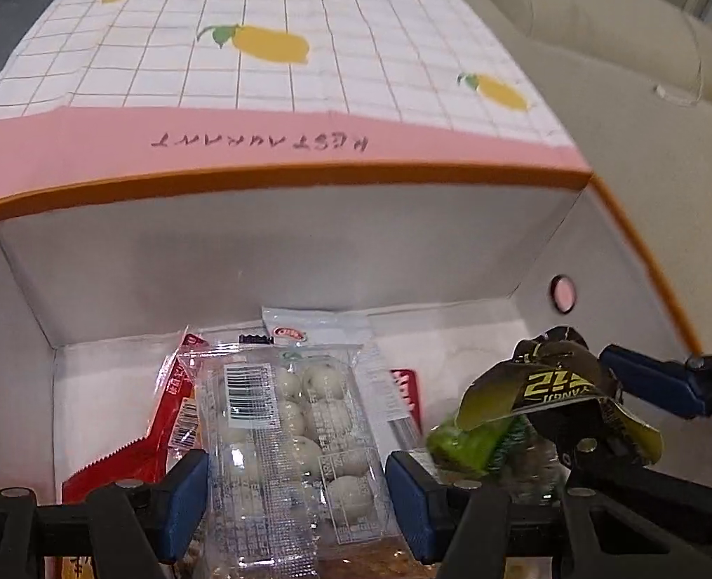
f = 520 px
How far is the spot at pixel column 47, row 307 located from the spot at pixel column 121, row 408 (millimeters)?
around 63 mm

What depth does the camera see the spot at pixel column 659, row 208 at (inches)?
around 18.7 in

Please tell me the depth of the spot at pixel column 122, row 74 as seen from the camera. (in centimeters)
around 41.6 cm

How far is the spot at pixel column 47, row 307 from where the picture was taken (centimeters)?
around 22.1 cm

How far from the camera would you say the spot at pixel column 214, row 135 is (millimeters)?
around 382 mm

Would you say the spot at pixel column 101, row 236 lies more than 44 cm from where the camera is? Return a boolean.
false

